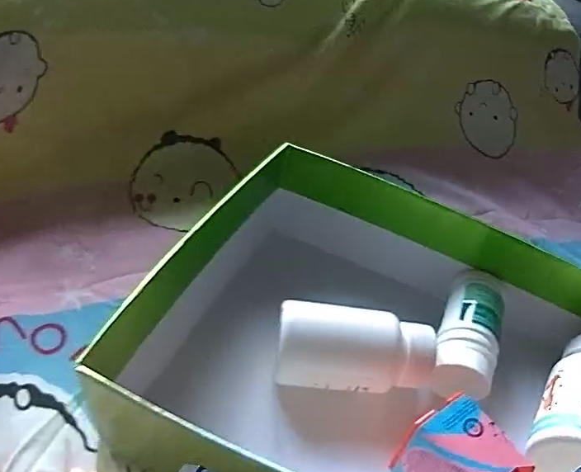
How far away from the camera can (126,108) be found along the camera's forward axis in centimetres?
37.9

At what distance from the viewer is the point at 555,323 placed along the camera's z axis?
0.309 metres

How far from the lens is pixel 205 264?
11.03 inches

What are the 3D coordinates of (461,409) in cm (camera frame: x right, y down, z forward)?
(7.9, 8.1, 21.8)

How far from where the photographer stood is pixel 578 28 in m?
0.553

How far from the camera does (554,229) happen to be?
1.488ft

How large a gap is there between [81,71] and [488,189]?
0.377 metres

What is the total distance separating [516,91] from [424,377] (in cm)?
37.1

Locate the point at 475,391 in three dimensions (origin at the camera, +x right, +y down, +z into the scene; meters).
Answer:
(0.102, 0.085, 0.259)

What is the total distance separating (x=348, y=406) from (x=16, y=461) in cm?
18.3

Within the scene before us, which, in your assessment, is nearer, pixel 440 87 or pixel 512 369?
pixel 512 369

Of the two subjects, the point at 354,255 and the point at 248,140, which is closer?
the point at 354,255

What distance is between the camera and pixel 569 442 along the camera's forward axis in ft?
0.696

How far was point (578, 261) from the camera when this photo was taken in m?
0.422

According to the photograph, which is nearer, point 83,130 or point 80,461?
point 80,461

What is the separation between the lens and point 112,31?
357mm

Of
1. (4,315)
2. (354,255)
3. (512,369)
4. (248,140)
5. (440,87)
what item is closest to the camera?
(4,315)

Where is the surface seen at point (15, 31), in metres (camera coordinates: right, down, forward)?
(-0.212, -0.160, 0.323)

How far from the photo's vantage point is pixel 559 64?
51.6 centimetres

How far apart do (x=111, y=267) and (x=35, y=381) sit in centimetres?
9.7

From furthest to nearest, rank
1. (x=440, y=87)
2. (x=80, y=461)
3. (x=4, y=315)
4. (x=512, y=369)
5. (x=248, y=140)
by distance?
1. (x=440, y=87)
2. (x=248, y=140)
3. (x=512, y=369)
4. (x=4, y=315)
5. (x=80, y=461)

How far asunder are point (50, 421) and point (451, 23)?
1.528 feet

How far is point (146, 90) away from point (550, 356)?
1.186 feet
